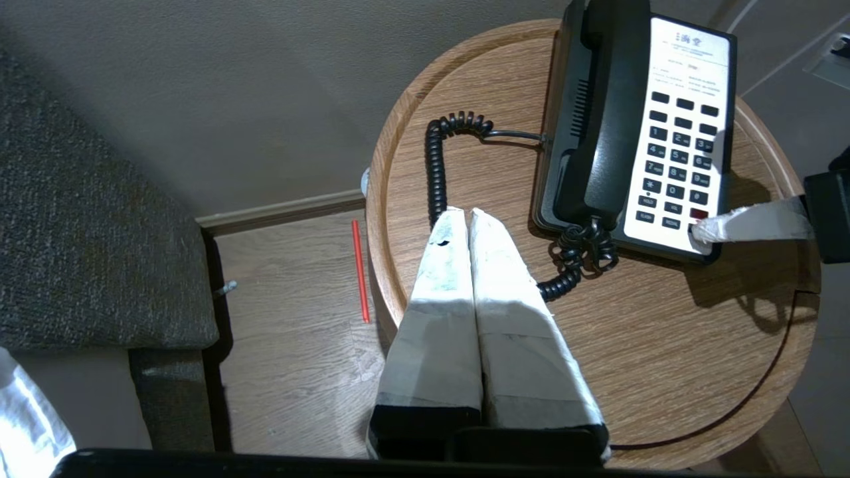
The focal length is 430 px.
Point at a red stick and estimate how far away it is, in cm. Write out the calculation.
Location: (355, 226)
Opposite edges: (354, 219), (366, 322)
Size in pixels = √((366 - 354)² + (322 - 219)²) = 104 px
True size ≈ 24.3 cm
Depth = focal length · true size / size in pixels = 430 · 24.3 / 104 = 100.5 cm
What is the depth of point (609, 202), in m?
0.31
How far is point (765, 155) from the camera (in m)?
0.40
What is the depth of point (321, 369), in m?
0.87
